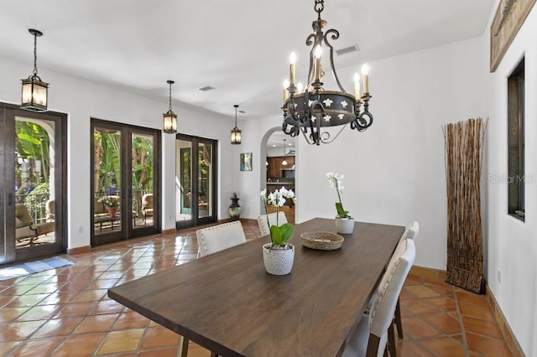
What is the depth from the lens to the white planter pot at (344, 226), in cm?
238.1
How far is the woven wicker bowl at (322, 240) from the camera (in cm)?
196.2
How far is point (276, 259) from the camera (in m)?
1.417
